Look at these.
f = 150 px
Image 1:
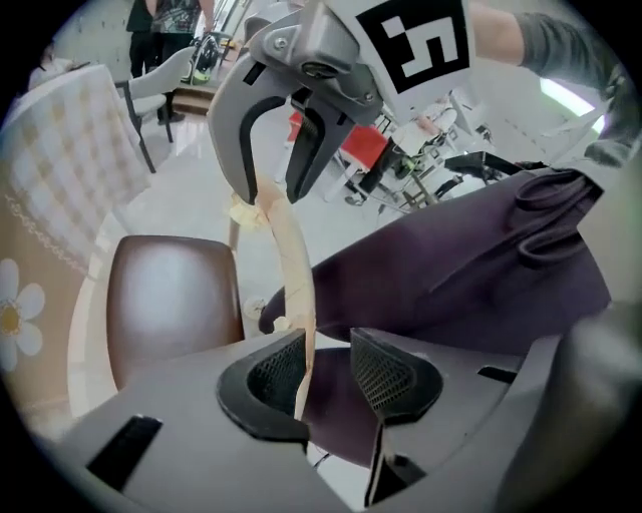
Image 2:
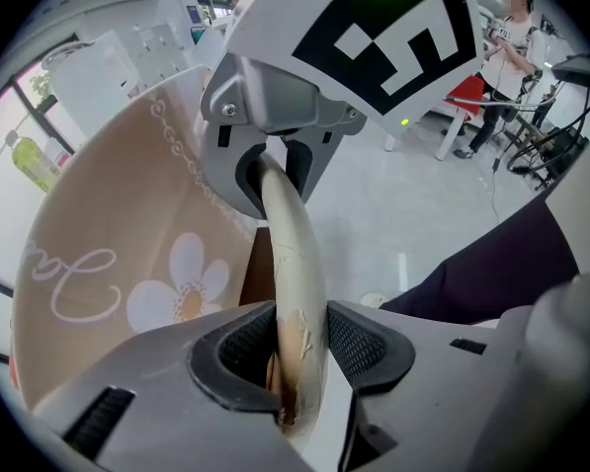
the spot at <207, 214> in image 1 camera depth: 734 mm
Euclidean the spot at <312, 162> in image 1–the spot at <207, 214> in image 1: 905 mm
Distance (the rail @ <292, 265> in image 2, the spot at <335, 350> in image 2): 70 mm
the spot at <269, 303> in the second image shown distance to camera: 104 mm
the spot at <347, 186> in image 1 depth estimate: 1632 mm
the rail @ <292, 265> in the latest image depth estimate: 104 mm
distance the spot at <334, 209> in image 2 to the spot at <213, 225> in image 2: 766 mm
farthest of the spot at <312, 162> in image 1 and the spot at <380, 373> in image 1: the spot at <312, 162> in image 1
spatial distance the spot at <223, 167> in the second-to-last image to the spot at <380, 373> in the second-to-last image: 175 mm
